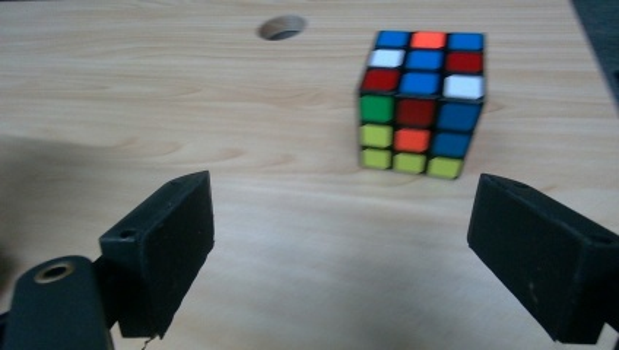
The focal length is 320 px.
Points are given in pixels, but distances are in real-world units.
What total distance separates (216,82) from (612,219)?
0.897 ft

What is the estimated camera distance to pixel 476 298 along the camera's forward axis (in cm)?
13.8

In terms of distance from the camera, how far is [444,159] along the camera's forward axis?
0.165m

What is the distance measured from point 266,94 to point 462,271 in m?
0.183

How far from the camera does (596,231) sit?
0.063m

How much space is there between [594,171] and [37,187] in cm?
35.0

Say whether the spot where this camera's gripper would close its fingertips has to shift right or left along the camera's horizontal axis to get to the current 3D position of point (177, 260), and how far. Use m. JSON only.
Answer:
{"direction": "left", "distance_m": 0.040}

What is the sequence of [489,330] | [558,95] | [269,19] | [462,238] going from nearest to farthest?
1. [489,330]
2. [462,238]
3. [558,95]
4. [269,19]

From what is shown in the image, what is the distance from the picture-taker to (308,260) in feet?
0.527

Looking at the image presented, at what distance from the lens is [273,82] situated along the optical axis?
259 mm

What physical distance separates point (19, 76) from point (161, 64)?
16.6 cm

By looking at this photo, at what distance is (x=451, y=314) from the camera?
0.446ft

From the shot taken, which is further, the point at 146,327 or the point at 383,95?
the point at 383,95

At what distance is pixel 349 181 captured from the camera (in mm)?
187

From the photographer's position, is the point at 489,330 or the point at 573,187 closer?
the point at 489,330

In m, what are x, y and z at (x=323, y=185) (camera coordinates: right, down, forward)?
(0.008, 0.007, 0.187)

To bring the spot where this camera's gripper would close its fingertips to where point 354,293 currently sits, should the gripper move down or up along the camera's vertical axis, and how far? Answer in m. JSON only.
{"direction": "down", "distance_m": 0.049}

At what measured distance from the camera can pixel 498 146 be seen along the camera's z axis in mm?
186

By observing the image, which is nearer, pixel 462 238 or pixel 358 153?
pixel 462 238

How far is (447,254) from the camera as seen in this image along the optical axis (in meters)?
0.152

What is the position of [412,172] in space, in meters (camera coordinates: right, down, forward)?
(0.060, -0.001, 0.183)

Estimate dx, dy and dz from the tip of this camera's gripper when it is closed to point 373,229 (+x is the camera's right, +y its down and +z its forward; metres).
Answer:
(0.025, 0.022, 0.053)

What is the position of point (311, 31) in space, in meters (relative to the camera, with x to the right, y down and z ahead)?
(0.003, -0.136, 0.300)

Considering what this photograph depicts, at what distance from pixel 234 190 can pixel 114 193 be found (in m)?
0.085

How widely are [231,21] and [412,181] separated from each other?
27.3 centimetres

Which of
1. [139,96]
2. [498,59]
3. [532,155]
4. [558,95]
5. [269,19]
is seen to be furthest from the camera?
[269,19]

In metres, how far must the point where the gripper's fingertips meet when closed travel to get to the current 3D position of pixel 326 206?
0.067
